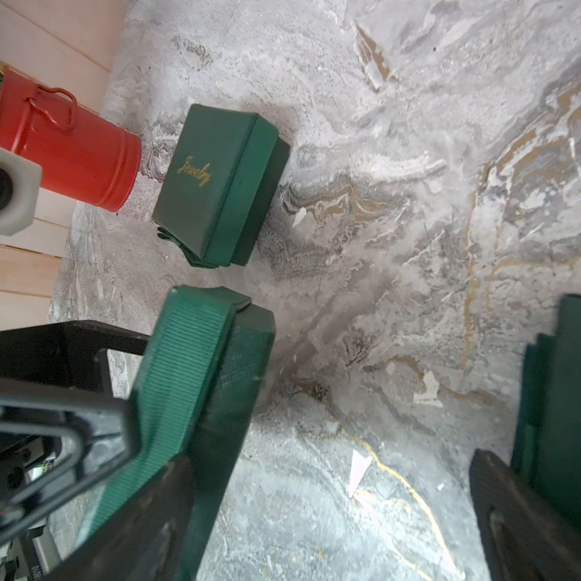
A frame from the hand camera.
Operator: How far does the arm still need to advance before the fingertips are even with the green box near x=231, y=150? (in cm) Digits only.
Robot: 14.0
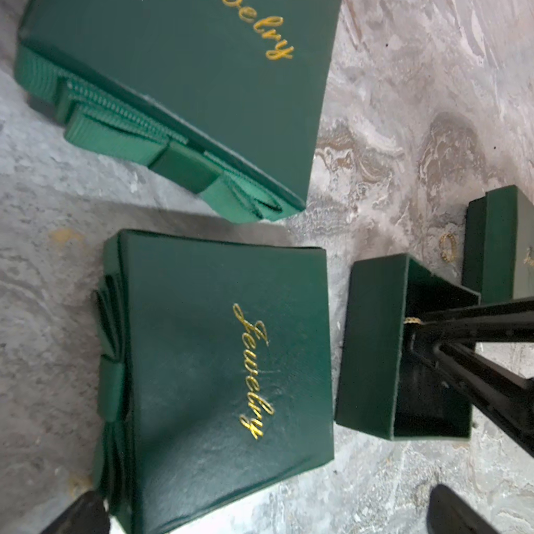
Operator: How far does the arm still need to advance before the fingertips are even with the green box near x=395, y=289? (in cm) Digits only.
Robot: 8.9
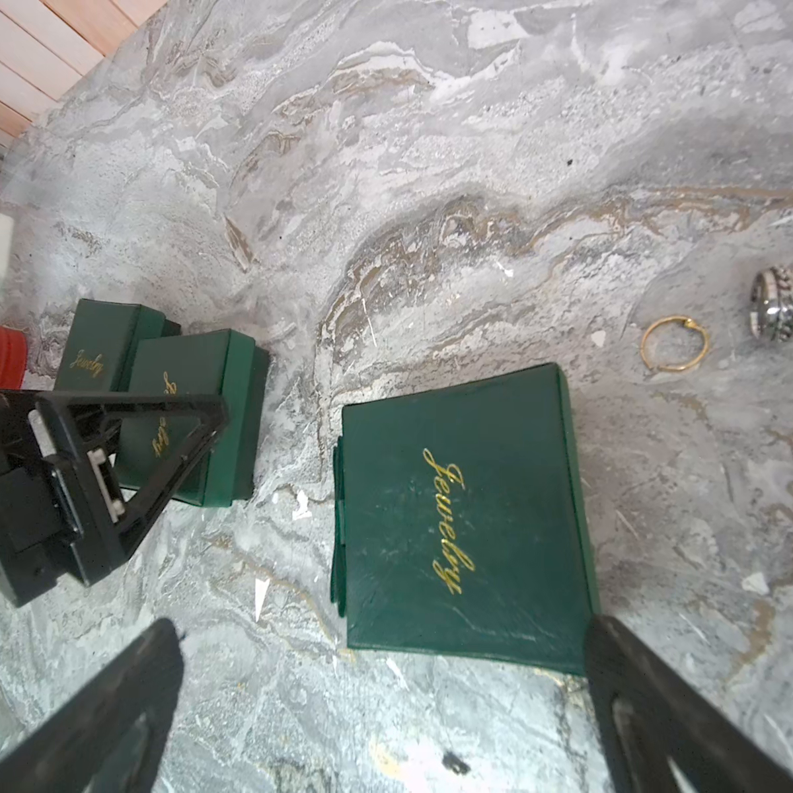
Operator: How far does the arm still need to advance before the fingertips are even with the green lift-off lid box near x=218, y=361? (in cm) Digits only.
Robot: 14.7
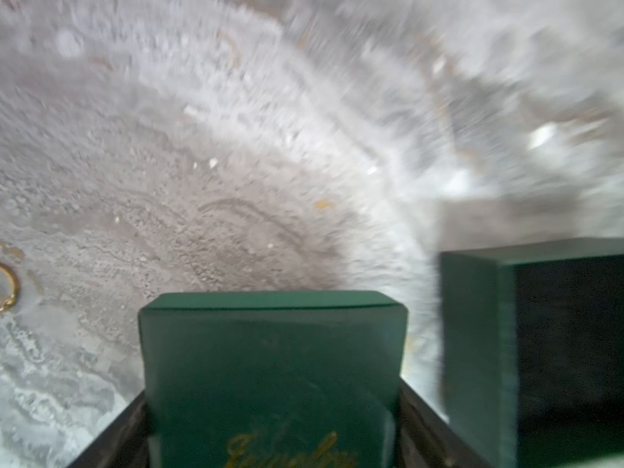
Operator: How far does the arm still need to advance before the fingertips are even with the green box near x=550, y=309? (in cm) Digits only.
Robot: 3.7
